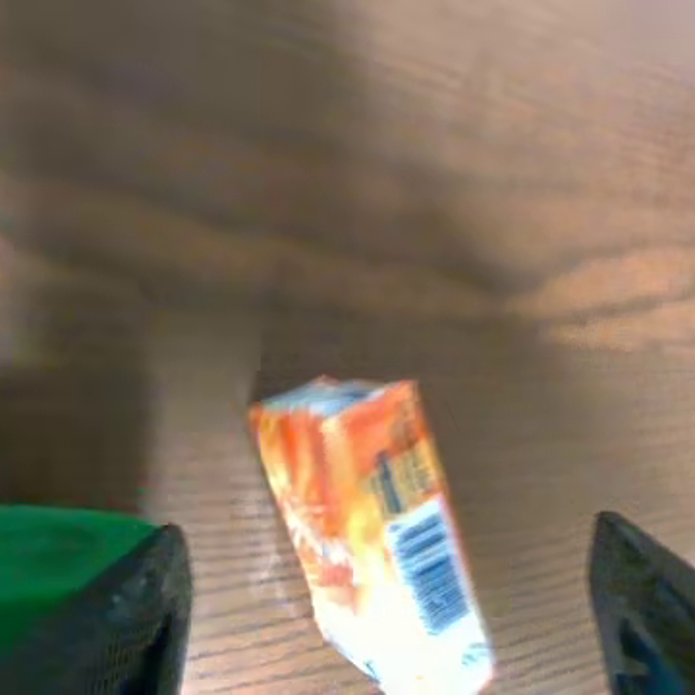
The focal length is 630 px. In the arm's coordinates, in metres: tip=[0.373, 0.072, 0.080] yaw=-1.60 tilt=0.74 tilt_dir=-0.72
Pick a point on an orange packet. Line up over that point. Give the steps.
Orange packet: pixel (375, 531)
Spot straight below the gripper: (218, 506)
Offset right in the image ≈ 0.020 m
Offset up in the image ≈ 0.000 m
Image right, in the arm's axes = (cos(yaw), sin(yaw)) = (cos(-1.60), sin(-1.60)) = (-0.029, -1.000)
Image up, in the arm's axes = (-sin(yaw), cos(yaw)) = (1.000, -0.029)
Move = offset right × image right + offset up × image up = 0.020 × (-0.029, -1.000) + 0.000 × (1.000, -0.029) = (-0.001, -0.020) m
New position = tip + move = (0.373, 0.072) + (-0.001, -0.020) = (0.372, 0.052) m
Distance to move = √((-0.001)² + (-0.020)²) = 0.02002 m
Lined up already (within 0.02 m)? 0.02002 ≥ 0.02, so no
